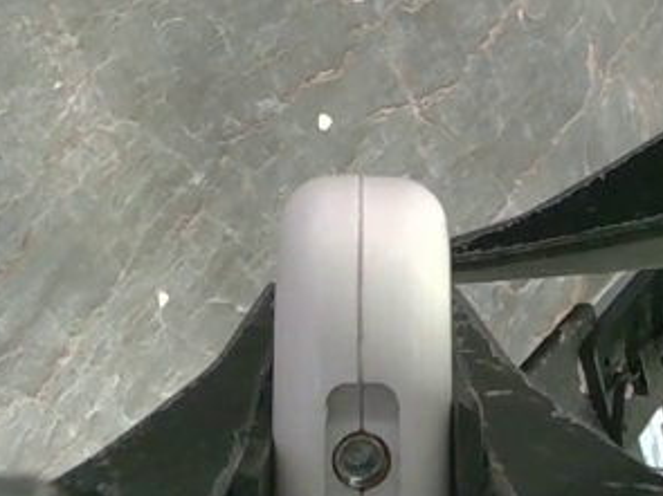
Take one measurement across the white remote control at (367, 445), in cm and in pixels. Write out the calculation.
Actual span ≈ 1.5 cm
Opposite edges: (275, 445), (448, 445)
Apparent span = 448 − 275 = 173 px
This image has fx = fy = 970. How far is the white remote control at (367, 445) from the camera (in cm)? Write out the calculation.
Distance from the camera = focal length × actual span ÷ apparent span = 970 × 1.5 ÷ 173 = 8.4 cm
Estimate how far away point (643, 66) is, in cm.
58.9
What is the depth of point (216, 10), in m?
0.329
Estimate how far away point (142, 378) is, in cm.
29.7
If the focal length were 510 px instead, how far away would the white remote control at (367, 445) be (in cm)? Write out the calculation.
Distance from the camera = focal length × actual span ÷ apparent span = 510 × 1.5 ÷ 173 = 4.4 cm
